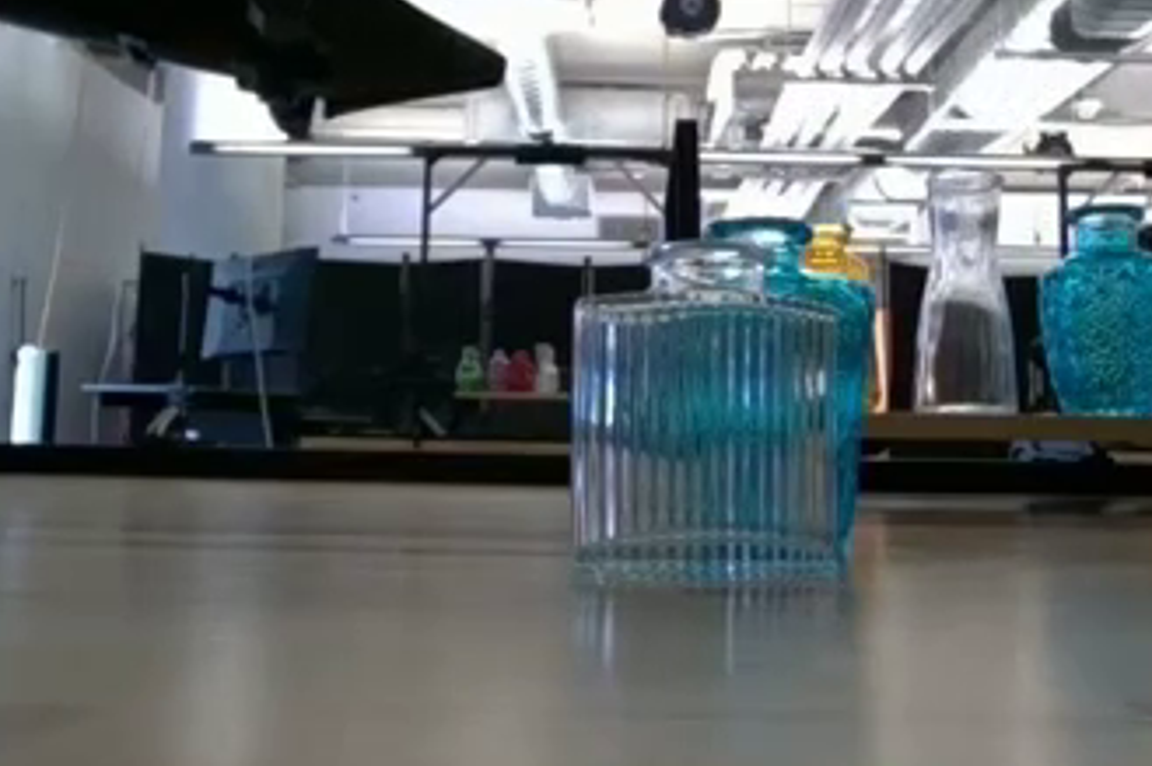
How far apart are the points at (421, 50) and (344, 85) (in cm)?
3.5
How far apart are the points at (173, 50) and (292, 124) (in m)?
0.080
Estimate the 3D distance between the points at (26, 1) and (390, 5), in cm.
13.3
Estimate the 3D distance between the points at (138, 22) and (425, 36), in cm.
10.7
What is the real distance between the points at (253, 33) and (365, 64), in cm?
7.0
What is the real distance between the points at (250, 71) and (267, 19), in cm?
7.8
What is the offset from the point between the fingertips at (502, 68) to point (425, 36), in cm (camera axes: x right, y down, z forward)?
-2.9, -0.8, -2.1
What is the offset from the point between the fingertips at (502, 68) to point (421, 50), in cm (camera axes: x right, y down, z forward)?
-3.0, -0.2, -2.1
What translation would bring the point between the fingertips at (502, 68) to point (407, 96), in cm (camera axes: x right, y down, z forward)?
-3.9, 1.2, -0.3
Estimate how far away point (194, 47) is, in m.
0.440
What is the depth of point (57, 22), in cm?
43.3
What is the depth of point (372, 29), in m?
0.457
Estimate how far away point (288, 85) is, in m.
0.477
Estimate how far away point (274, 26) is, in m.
0.375
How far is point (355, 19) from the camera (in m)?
0.455
